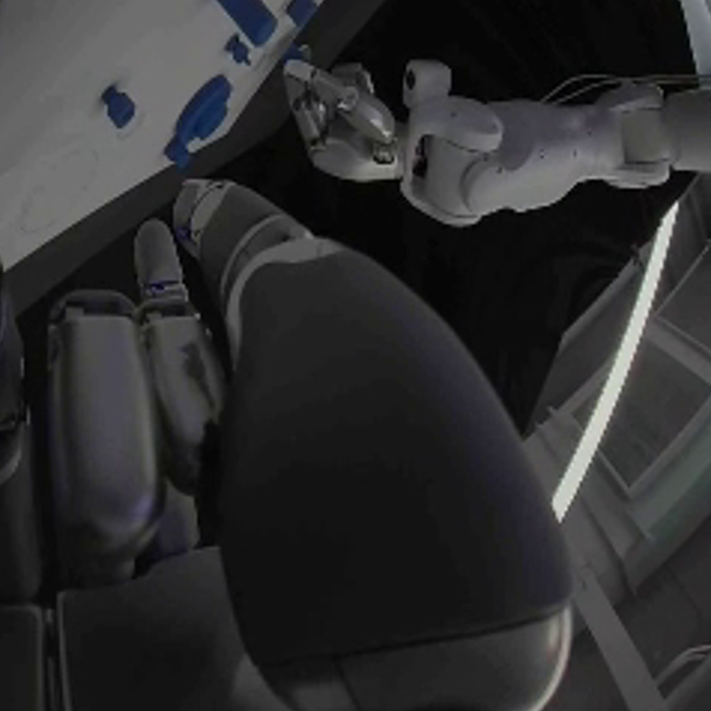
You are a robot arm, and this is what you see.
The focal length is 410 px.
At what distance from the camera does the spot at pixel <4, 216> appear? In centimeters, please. 15.7 centimeters
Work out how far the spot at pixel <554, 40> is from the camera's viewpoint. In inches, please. 45.1 inches
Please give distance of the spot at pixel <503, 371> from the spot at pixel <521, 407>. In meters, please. 0.139 meters
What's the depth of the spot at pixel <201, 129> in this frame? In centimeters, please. 31.0 centimeters
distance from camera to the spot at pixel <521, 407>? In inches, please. 52.5 inches
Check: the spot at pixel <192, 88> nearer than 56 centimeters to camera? Yes
